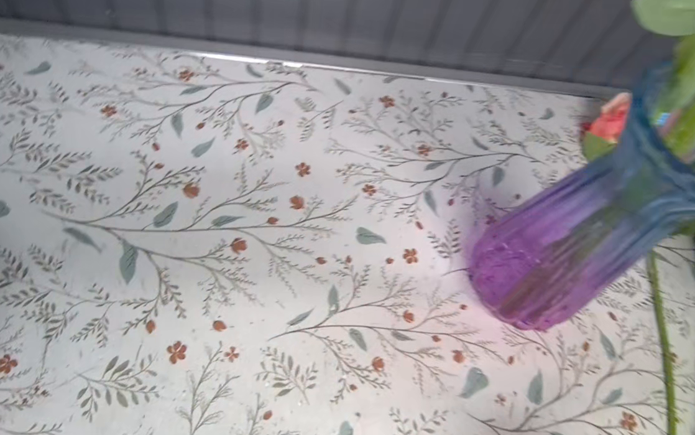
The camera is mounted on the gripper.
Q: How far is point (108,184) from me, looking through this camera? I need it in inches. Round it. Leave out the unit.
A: 16
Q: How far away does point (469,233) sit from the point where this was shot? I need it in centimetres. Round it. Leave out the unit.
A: 46
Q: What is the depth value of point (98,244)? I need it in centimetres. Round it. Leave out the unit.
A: 37
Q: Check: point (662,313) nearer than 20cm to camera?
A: No.
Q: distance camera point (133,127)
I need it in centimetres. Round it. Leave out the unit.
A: 43
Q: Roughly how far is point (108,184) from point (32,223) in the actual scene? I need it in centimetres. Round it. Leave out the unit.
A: 7
